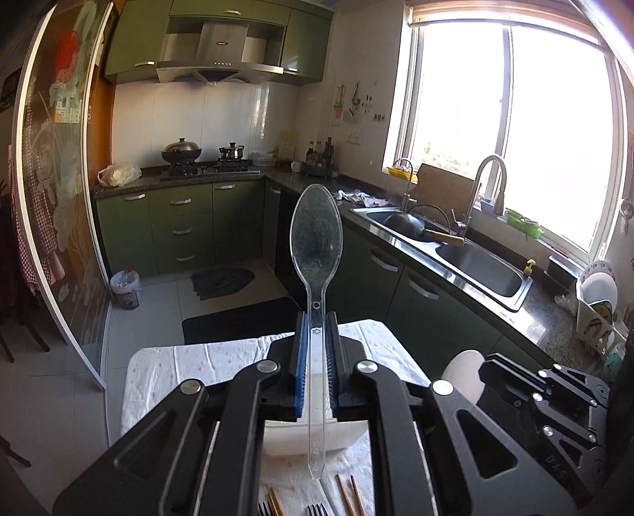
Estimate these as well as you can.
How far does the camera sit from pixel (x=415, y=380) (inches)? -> Somewhere near 16.7 in.
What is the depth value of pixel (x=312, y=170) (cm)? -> I'd say 179.4 cm.
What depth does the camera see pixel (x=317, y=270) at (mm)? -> Looks like 123 mm.
